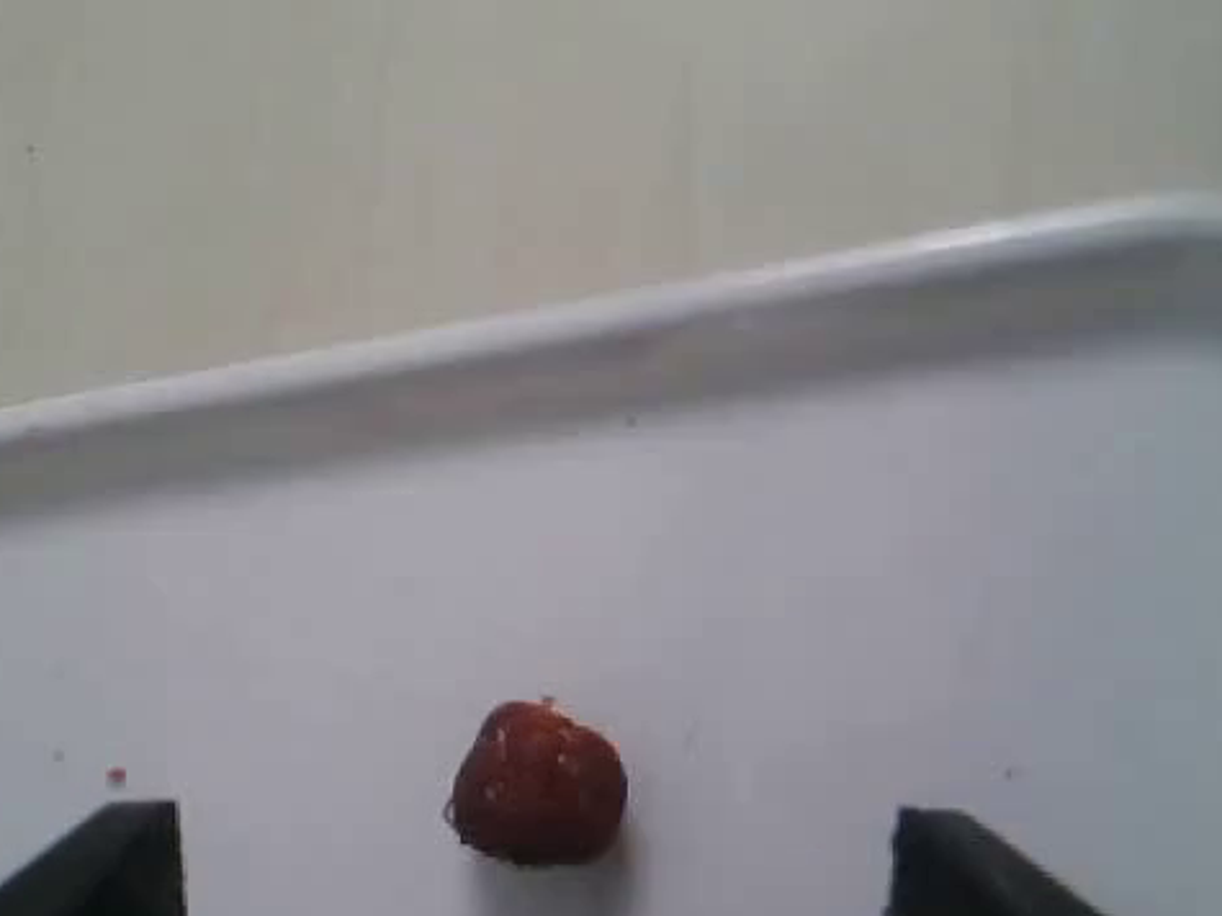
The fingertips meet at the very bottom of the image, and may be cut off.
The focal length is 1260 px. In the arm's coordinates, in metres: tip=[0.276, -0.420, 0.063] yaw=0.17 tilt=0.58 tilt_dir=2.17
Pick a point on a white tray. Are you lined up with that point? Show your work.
White tray: pixel (976, 521)
Where the gripper would land: (679, 848)
Gap right in the image ≈ 0.046 m
Gap up in the image ≈ 0.051 m
Image right, in the arm's axes = (cos(yaw), sin(yaw)) = (cos(0.17), sin(0.17)) = (0.986, 0.169)
Image up, in the arm's axes = (-sin(yaw), cos(yaw)) = (-0.169, 0.986)
Move = gap right × image right + gap up × image up = 0.046 × (0.986, 0.169) + 0.051 × (-0.169, 0.986) = (0.037, 0.058) m
Target = tip + move = (0.276, -0.420) + (0.037, 0.058) = (0.313, -0.362) m
Length of the move = √(0.037² + 0.058²) = 0.069 m
Lined up (within 0.02 m)? 0.069 ≥ 0.02, so no
